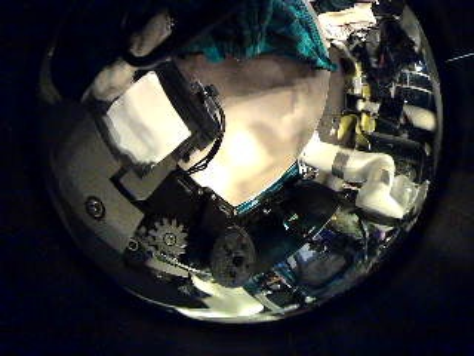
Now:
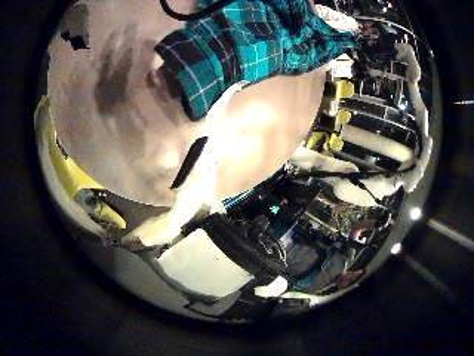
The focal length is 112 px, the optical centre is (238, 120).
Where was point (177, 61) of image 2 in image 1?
moved
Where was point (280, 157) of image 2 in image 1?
[276, 165]
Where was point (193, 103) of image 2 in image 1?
moved
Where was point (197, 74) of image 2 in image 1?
moved
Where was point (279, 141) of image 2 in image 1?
[264, 146]
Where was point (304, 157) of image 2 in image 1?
[321, 156]
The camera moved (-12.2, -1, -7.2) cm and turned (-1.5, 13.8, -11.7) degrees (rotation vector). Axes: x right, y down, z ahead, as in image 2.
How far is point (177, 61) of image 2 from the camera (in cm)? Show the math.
Match in image 1: it moved, so can't triangulate
Depth by eye ≈ 6.8 cm
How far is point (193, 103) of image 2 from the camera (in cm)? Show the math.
Match in image 1: it moved, so can't triangulate
Depth by eye ≈ 8.5 cm
